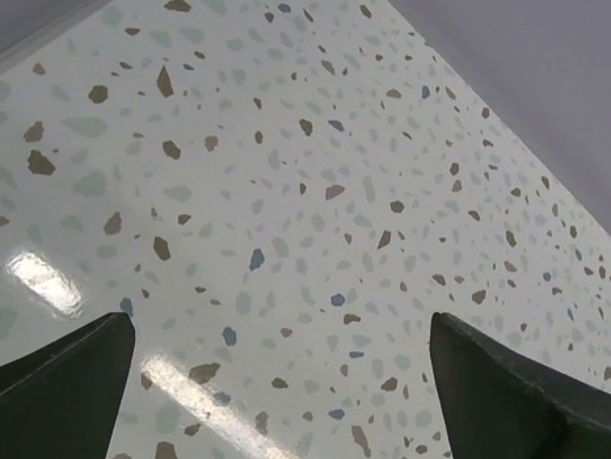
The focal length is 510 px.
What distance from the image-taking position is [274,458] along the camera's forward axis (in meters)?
0.411

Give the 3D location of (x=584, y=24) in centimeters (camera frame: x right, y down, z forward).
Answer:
(32.2, -23.7, 59.0)

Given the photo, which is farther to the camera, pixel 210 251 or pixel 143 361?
pixel 210 251

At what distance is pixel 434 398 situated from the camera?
1.650ft

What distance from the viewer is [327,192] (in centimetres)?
51.8

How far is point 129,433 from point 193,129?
10.32 inches

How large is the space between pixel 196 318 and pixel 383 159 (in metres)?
0.277

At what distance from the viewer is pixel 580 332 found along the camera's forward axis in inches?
25.04

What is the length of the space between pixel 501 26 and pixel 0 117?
565 mm

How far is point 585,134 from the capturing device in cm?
68.6

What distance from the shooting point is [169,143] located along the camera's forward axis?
1.488 ft

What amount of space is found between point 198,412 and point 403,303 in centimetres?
23.2

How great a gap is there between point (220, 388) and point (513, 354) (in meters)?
0.336

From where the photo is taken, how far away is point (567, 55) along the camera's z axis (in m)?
0.625

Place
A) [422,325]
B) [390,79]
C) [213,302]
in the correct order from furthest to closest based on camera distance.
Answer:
[390,79] > [422,325] > [213,302]

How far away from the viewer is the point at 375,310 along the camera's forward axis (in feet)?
1.649

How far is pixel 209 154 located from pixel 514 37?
42.5 cm

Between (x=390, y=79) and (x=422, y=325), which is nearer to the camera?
(x=422, y=325)

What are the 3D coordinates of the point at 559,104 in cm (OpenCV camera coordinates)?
(33.5, -16.5, 67.3)

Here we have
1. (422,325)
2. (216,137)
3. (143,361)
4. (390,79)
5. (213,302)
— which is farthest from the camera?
(390,79)

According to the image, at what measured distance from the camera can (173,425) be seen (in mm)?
384

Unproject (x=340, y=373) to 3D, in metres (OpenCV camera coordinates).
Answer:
(0.032, 0.131, 0.463)
